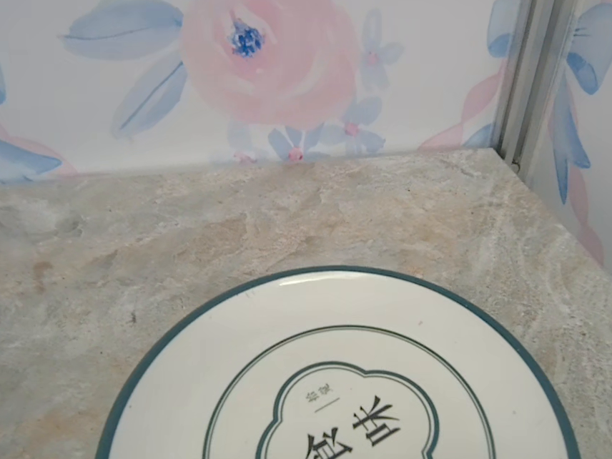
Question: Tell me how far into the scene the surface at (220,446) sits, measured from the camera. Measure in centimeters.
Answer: 19.2 centimeters

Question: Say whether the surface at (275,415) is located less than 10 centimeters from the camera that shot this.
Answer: no

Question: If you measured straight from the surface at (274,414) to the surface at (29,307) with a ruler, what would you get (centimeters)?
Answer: 17.8 centimeters

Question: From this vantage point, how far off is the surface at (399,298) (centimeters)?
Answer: 24.3 centimeters

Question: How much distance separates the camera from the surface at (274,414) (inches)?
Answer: 8.0 inches

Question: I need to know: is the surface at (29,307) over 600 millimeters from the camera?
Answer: no

